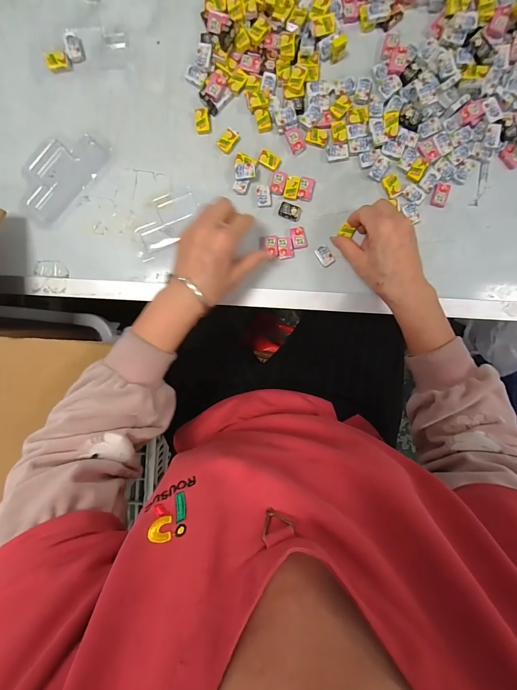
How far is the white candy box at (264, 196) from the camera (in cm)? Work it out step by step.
Edge pixels: (262, 185), (265, 207)
True span ≈ 2.9 cm
Apparent span = √((265 - 262)² + (207 - 185)²) = 22 px
Focal length ≈ 310 px
Depth = focal length · true span / apparent span = 310 · 2.9 / 22 = 40.9 cm
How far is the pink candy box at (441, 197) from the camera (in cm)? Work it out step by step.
Edge pixels: (444, 183), (436, 207)
True span ≈ 3.2 cm
Apparent span = √((444 - 436)² + (207 - 183)²) = 25 px
Depth = focal length · true span / apparent span = 310 · 3.2 / 25 = 39.7 cm
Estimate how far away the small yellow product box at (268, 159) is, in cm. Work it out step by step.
Edge pixels: (258, 155), (279, 166)
True span ≈ 3.0 cm
Apparent span = √((279 - 258)² + (166 - 155)²) = 24 px
Depth = focal length · true span / apparent span = 310 · 3.0 / 24 = 38.8 cm
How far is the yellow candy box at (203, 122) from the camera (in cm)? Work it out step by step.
Edge pixels: (201, 107), (204, 135)
True span ≈ 3.4 cm
Apparent span = √((204 - 201)² + (135 - 107)²) = 28 px
Depth = focal length · true span / apparent span = 310 · 3.4 / 28 = 37.6 cm
